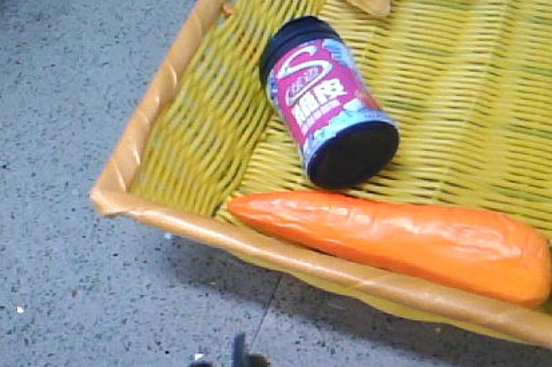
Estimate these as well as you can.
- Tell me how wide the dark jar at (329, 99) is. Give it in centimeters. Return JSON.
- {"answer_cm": 4.2}
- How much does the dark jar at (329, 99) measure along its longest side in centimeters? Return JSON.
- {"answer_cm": 8.8}
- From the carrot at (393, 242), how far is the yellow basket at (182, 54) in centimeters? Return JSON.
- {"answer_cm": 13.4}
